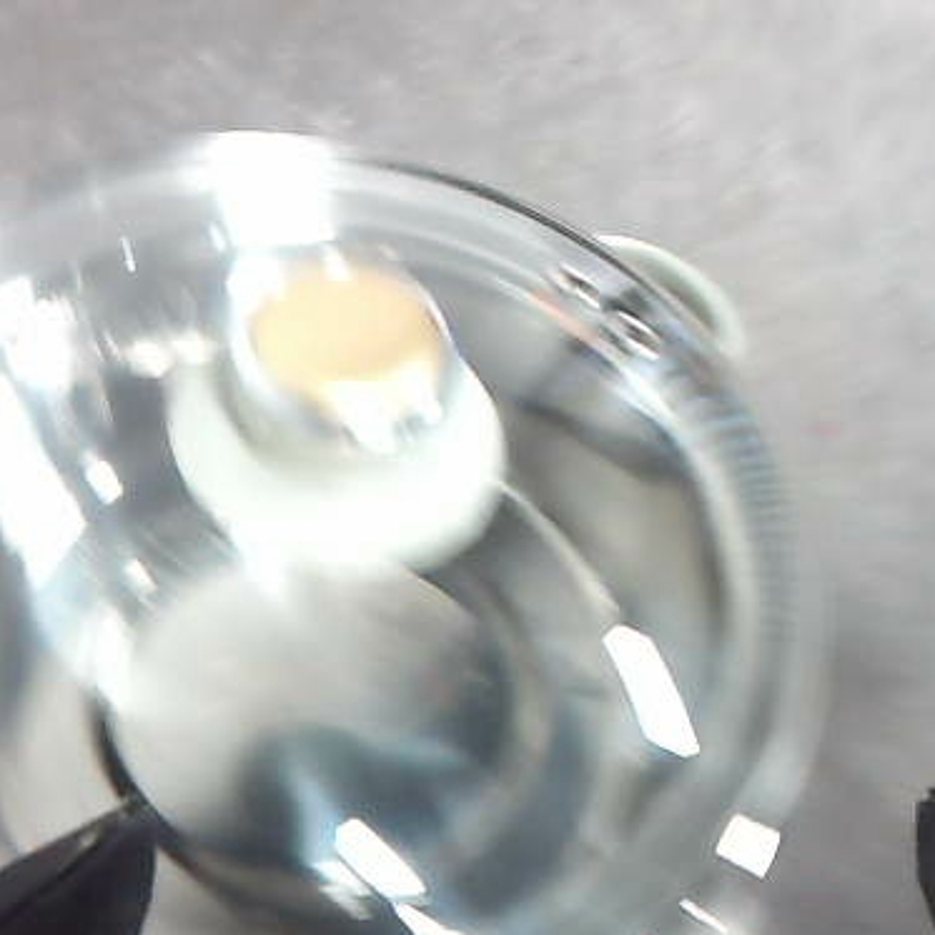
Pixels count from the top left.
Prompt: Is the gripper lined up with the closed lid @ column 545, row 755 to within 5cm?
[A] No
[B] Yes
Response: [A] No

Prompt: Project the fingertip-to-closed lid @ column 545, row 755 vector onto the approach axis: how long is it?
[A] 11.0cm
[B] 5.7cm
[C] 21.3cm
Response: [C] 21.3cm

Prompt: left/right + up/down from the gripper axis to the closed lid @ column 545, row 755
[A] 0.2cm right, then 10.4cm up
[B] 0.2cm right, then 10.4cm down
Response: [B] 0.2cm right, then 10.4cm down

